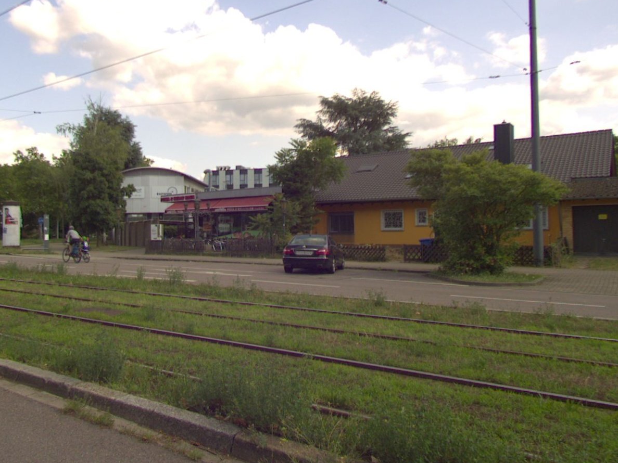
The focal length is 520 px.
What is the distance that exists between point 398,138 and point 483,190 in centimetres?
4590

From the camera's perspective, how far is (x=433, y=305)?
985 cm

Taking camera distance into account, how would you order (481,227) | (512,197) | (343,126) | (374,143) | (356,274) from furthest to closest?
1. (343,126)
2. (374,143)
3. (356,274)
4. (481,227)
5. (512,197)

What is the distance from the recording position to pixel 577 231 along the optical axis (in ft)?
85.8

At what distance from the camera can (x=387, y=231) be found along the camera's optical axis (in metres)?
33.6

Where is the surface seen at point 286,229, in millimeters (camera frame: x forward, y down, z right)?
(29425, -133, -1340)

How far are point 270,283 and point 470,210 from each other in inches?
299

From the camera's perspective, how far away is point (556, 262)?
865 inches

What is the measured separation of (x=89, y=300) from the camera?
10.5m

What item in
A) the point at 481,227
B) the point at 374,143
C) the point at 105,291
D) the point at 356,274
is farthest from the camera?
the point at 374,143

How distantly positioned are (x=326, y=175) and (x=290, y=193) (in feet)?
11.0

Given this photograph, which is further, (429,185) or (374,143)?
(374,143)

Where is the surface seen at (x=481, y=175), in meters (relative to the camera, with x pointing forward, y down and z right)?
(18.36, -1.86, 5.69)

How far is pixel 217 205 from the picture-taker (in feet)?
114

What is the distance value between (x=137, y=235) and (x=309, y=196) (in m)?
20.9

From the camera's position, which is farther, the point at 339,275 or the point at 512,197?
the point at 339,275

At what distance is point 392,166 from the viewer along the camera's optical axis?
3926cm

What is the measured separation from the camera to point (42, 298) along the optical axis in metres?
10.7

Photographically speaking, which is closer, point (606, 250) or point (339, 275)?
point (339, 275)

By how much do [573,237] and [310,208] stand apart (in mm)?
13525

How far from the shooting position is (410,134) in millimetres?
66223

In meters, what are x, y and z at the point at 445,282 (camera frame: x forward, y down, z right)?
(17.34, 1.56, 4.25)

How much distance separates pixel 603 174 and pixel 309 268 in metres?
18.6
